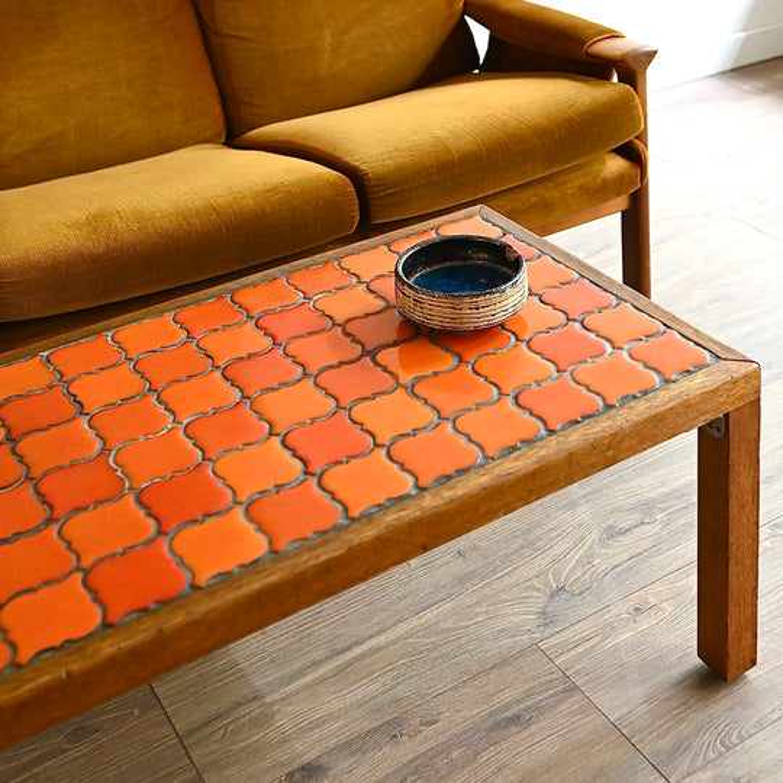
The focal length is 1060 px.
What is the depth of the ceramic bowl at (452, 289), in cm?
144.1
